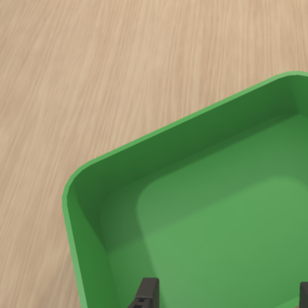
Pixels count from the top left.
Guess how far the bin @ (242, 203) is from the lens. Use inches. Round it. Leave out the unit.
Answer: 14
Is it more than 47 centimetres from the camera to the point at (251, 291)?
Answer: no
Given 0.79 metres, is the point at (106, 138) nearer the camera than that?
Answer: yes
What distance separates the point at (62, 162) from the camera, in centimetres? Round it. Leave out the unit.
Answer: 45
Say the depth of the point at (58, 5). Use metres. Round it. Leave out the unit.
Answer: 0.63
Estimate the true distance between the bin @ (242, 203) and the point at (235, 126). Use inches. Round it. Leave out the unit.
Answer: 4
